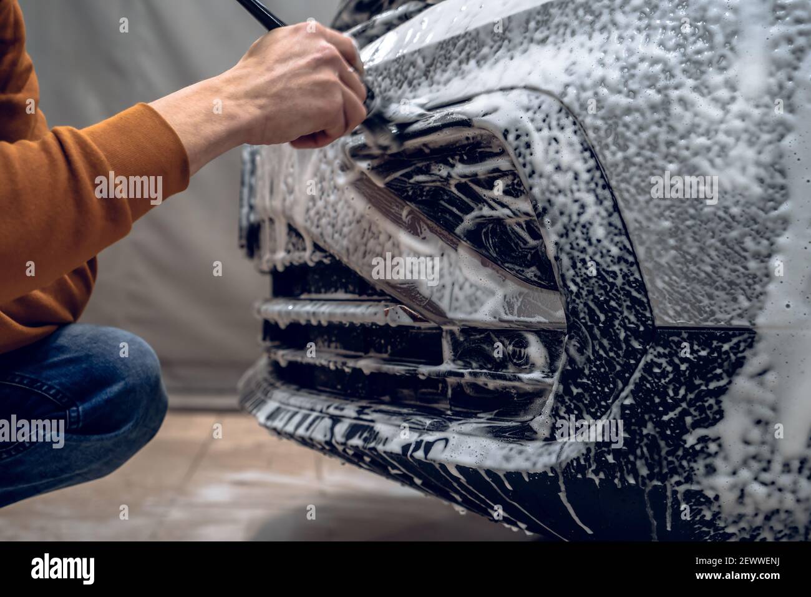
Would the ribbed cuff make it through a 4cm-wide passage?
no

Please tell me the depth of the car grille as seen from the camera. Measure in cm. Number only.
115.7

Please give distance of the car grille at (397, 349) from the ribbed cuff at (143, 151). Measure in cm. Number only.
37.8

